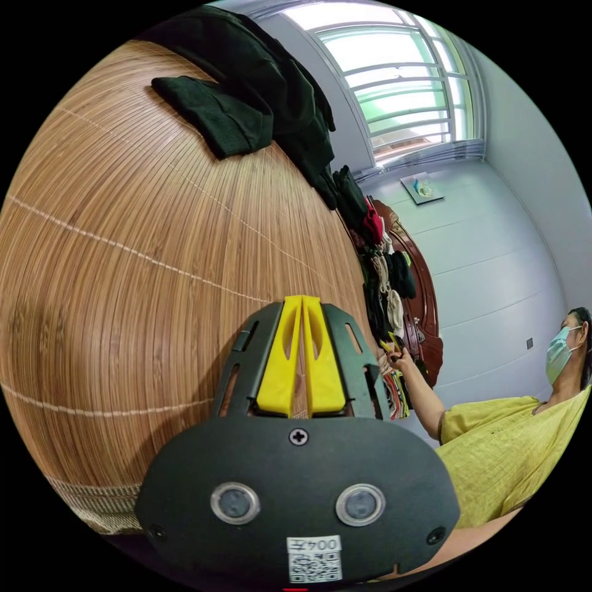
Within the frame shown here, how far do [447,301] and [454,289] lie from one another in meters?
0.158

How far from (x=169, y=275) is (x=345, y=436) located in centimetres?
10.9

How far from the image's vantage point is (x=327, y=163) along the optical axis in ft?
1.561

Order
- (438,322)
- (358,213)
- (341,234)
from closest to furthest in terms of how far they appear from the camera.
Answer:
(341,234) → (358,213) → (438,322)

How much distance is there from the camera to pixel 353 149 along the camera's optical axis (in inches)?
65.96

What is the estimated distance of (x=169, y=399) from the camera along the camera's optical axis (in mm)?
61

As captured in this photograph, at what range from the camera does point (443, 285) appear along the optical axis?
1443mm

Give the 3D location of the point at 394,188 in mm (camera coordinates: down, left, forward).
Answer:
(-1612, -1389, 1969)

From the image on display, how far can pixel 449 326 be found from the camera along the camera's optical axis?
1.326 m

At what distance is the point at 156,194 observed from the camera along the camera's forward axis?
75 millimetres

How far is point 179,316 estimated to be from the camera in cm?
8.0

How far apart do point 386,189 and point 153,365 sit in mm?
2900

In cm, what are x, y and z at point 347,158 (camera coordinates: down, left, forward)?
(-189.3, -65.6, 180.6)

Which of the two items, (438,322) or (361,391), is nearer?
(361,391)

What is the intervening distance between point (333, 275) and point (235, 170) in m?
0.288

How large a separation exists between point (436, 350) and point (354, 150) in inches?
98.98

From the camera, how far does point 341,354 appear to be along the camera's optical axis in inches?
3.18

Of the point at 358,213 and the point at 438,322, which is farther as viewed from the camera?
the point at 438,322

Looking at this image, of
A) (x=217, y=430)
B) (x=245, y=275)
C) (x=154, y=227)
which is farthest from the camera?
(x=245, y=275)

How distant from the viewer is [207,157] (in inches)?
4.69

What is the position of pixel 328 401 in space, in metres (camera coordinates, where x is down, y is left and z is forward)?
(0.040, -0.012, 0.062)

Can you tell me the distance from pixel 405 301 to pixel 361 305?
1080mm

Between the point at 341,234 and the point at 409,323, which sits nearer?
the point at 341,234
